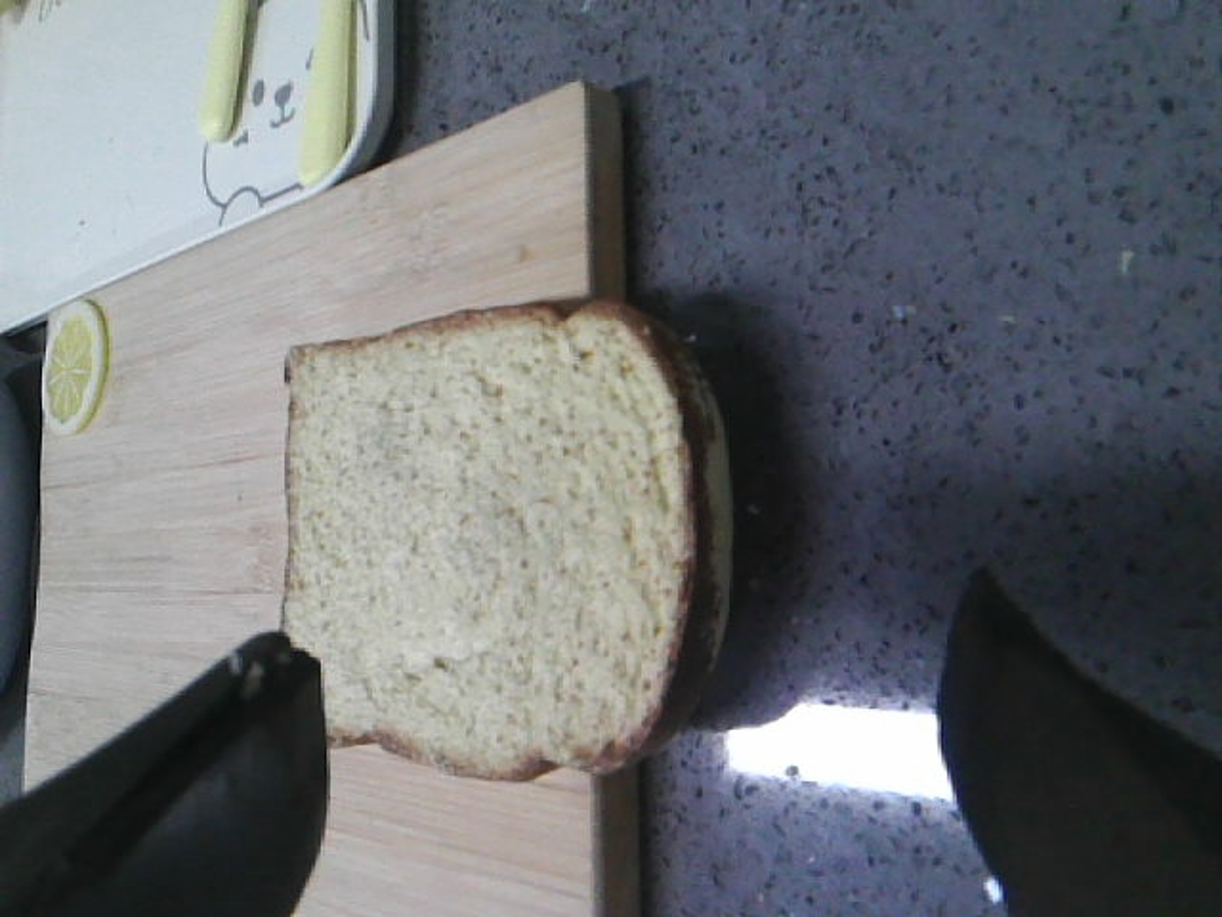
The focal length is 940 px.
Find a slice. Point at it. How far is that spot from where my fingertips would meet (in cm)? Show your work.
Where the fingertips would meet: at (629, 694), depth ~ 11.7 cm
Slice: at (510, 482), depth ~ 22.4 cm
Ahead = object depth - fingertip depth = 22.4 - 11.7 = 10.7 cm
Right of the fingertips ~ -2.5 cm
Down from the fingertips ~ -2.1 cm
Total distance = sqrt(ahead**2 + right**2 + down**2) = sqrt(10.7**2 + (-2.5)**2 + (-2.1)**2) = 11.2 cm
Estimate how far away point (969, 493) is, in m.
0.191
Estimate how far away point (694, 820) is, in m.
0.222
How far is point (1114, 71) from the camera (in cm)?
18.3
